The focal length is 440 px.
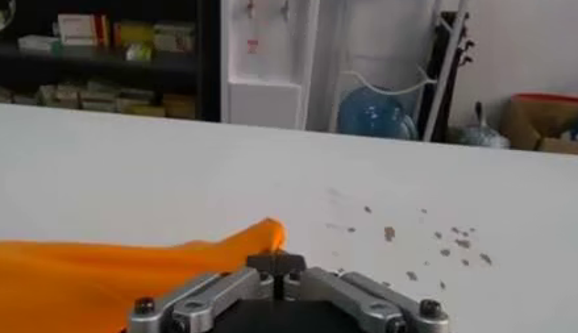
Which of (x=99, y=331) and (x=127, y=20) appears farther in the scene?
(x=127, y=20)

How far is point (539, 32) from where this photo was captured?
1676 mm

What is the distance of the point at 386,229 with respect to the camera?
1.186 feet

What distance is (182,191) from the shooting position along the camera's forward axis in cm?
37.6

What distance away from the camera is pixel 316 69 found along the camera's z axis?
1.738 metres

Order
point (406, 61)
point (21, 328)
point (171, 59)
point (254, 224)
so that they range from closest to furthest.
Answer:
1. point (21, 328)
2. point (254, 224)
3. point (171, 59)
4. point (406, 61)

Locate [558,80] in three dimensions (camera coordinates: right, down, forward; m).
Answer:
(1.047, -0.334, 1.778)

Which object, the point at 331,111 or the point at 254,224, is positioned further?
the point at 331,111

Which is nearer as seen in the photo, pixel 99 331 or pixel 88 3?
pixel 99 331

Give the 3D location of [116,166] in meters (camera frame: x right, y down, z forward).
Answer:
(-0.162, 0.000, 0.396)

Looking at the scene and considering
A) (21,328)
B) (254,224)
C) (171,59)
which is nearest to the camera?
(21,328)

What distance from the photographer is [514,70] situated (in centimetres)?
175.9

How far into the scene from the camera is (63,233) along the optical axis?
0.320 m

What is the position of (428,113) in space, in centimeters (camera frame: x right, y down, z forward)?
(49.4, -18.9, 160.0)

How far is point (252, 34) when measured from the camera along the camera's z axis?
4.437 feet

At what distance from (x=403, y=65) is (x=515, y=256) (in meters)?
1.484

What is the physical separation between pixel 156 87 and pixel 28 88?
60.4 centimetres

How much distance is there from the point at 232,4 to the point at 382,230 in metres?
1.098

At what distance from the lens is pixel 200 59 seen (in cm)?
146.5

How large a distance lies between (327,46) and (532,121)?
0.865m

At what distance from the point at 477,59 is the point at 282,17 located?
856mm

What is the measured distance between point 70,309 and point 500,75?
72.87 inches

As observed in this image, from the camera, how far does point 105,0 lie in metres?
1.605
